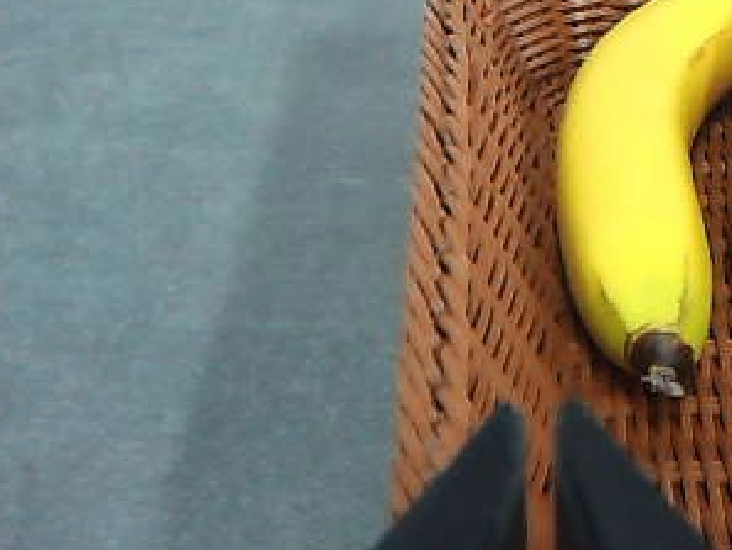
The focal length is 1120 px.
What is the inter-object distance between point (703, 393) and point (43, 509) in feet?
0.51

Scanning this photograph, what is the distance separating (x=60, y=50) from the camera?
0.46 metres

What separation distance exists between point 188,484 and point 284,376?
3.9cm

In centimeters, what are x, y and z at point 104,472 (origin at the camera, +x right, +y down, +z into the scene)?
(-6.0, 4.5, 28.1)

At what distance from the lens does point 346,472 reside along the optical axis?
0.27 m

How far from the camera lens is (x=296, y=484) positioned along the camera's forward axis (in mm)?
273

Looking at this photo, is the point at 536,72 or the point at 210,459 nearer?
the point at 210,459

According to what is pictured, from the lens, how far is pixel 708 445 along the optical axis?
0.849ft

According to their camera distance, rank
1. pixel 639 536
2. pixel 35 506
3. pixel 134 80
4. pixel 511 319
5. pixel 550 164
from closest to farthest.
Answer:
pixel 639 536
pixel 511 319
pixel 35 506
pixel 550 164
pixel 134 80

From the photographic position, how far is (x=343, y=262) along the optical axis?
13.30 inches

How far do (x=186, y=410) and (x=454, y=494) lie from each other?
201mm

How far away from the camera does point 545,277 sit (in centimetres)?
29.1

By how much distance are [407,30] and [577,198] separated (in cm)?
19.8

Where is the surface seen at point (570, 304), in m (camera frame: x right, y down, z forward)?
(0.054, 0.008, 0.294)

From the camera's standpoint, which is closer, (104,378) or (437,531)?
(437,531)

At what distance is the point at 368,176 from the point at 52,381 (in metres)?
0.12

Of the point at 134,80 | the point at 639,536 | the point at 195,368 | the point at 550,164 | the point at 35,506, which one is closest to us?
the point at 639,536

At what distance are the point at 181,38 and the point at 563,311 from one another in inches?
9.33

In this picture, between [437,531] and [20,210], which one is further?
[20,210]

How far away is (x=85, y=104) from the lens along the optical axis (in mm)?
422

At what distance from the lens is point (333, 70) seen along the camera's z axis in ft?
1.42

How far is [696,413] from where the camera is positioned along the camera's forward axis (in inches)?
10.55

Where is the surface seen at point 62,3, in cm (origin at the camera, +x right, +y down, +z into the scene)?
(-12.7, -11.6, 49.2)
